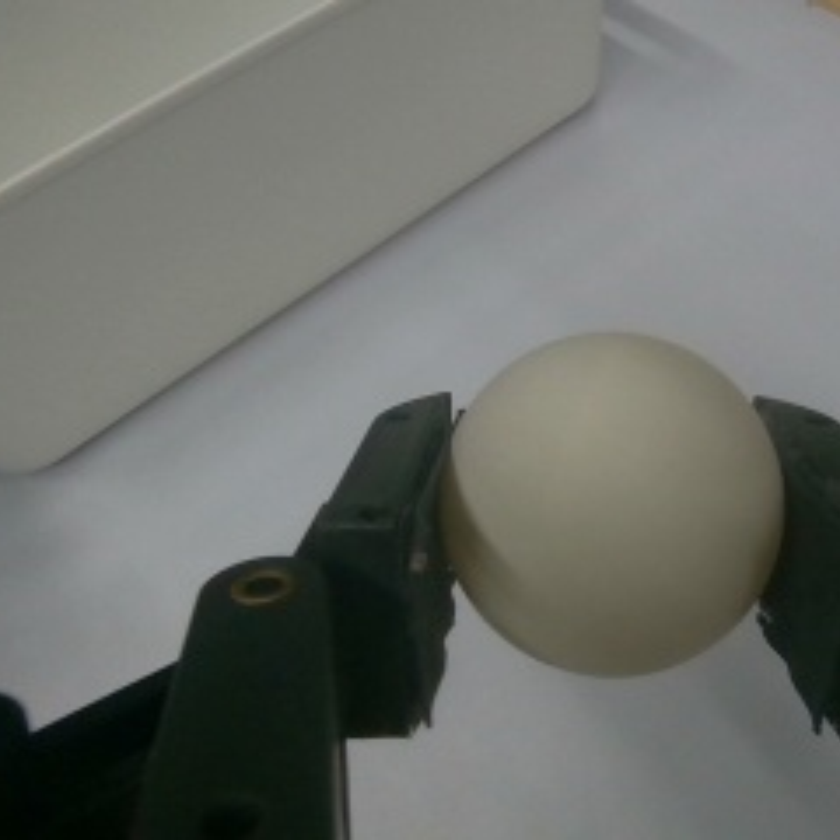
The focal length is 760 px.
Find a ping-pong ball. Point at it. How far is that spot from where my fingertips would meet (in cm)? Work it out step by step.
Where the fingertips would meet: at (583, 463), depth ≈ 11.2 cm
Ping-pong ball: at (610, 579), depth ≈ 7.9 cm
Ahead = object depth - fingertip depth = 7.9 - 11.2 = -3.3 cm
Right of the fingertips ≈ 0.0 cm
Down from the fingertips ≈ 1.0 cm
Straight-line distance = √(ahead² + right² + down²) = √((-3.3)² + 0.0² + 1.0²) = 3.4 cm
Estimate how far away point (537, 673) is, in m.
0.204
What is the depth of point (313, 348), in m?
0.266
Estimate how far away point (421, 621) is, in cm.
7.8
